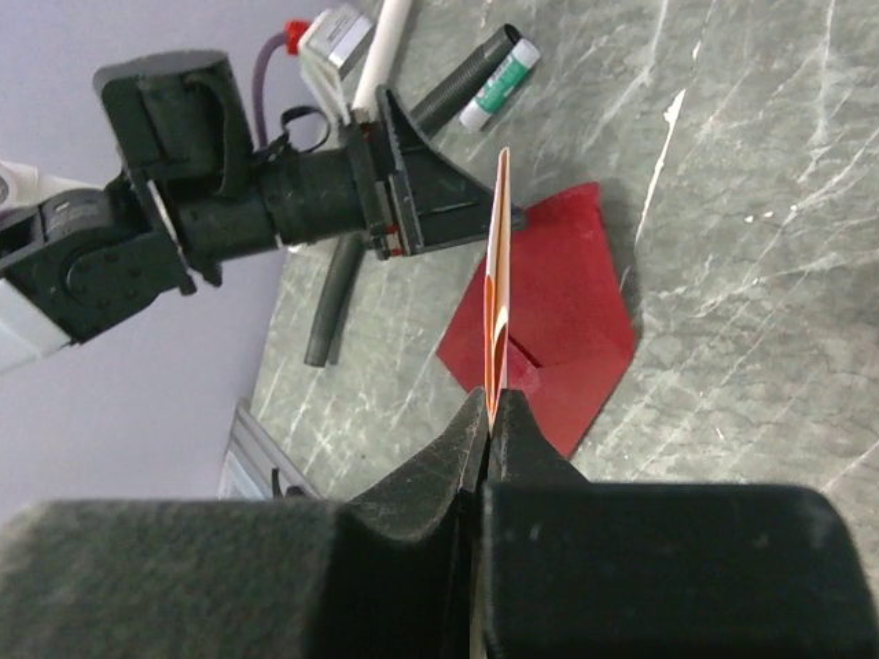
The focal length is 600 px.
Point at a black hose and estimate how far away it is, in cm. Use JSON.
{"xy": [462, 85], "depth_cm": 49.8}
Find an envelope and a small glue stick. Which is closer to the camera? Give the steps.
Envelope: pixel (570, 330), depth ~ 40.7 cm
Small glue stick: pixel (522, 58), depth ~ 45.5 cm
Compare the depths: 40.7 < 45.5
Closer to the camera: envelope
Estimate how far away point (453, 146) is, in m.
0.53
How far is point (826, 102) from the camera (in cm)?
30.9
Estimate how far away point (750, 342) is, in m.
0.32
